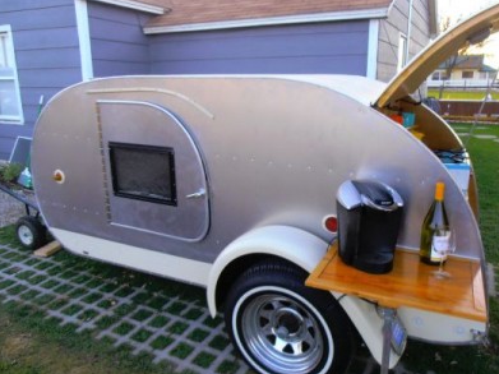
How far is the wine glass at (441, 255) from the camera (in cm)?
225.8
